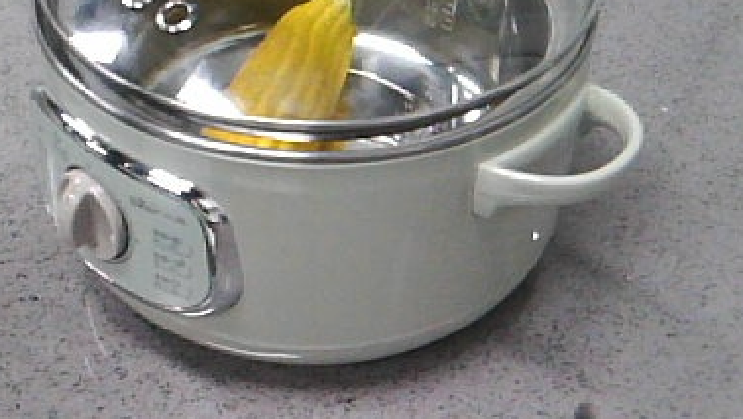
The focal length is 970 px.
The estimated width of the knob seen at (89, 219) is 34 millimetres.
